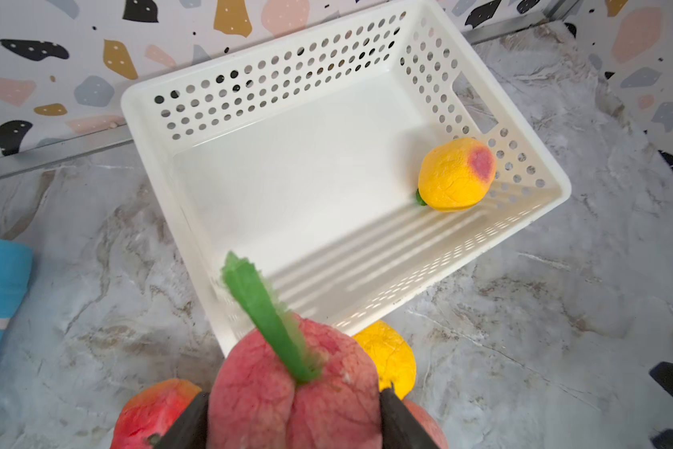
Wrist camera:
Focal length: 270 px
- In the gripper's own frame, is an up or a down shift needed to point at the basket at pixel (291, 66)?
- Shift up.
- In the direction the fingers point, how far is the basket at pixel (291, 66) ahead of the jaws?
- It's 265 mm.
